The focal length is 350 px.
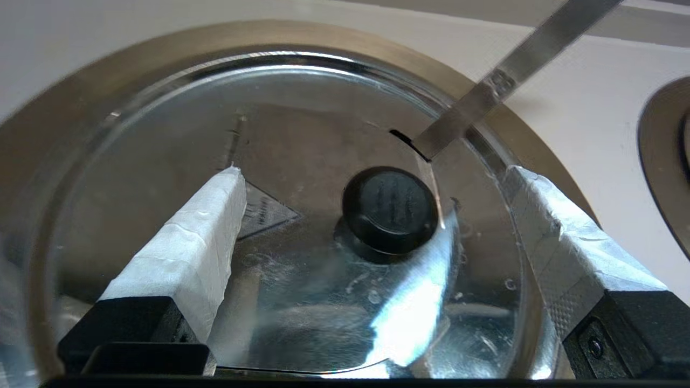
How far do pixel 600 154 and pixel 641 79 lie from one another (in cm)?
11.3

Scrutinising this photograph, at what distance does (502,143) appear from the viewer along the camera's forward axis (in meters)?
0.23

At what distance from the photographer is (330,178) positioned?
0.20 meters

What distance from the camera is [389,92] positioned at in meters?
0.23

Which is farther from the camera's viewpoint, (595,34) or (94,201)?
(595,34)

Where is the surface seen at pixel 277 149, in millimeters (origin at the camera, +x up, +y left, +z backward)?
(29, 40, -204)

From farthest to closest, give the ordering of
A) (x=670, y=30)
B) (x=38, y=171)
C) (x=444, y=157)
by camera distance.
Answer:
(x=670, y=30), (x=444, y=157), (x=38, y=171)

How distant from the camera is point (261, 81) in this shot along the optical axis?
22.1cm

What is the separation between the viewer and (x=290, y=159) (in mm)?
203

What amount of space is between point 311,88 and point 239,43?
0.06 meters

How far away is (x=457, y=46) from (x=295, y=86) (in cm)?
15.2

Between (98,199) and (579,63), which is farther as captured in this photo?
(579,63)

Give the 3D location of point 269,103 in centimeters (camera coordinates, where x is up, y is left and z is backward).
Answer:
(5.9, 4.7, -21.7)

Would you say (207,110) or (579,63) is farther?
(579,63)

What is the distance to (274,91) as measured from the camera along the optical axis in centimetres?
22.0

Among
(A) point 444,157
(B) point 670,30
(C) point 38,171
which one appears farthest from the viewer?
(B) point 670,30

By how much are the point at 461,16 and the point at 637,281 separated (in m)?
0.29

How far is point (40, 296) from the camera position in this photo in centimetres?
13.6

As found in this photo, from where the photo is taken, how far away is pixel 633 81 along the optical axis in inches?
11.36

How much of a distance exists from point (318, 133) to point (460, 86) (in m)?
0.11

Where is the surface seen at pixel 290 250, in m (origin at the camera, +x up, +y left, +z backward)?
(-0.025, 0.027, -0.171)

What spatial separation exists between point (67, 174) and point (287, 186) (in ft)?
0.34

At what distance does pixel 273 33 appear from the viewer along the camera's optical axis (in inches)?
9.42
